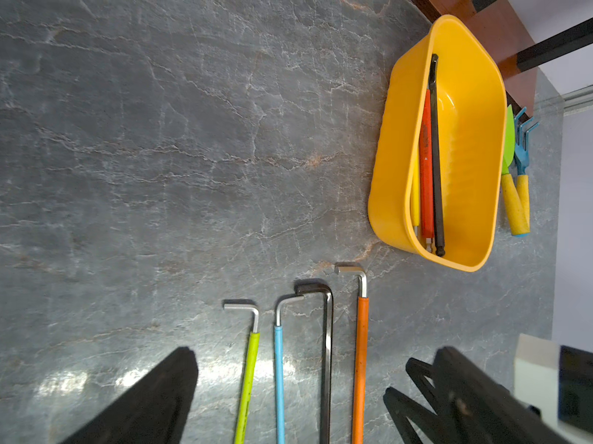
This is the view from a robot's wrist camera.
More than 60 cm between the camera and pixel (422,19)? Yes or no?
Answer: No
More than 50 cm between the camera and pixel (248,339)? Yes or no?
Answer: No
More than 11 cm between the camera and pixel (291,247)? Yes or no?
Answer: Yes
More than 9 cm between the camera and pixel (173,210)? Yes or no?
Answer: Yes
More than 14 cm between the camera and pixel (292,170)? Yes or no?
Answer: Yes
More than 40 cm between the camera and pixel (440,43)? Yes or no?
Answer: No
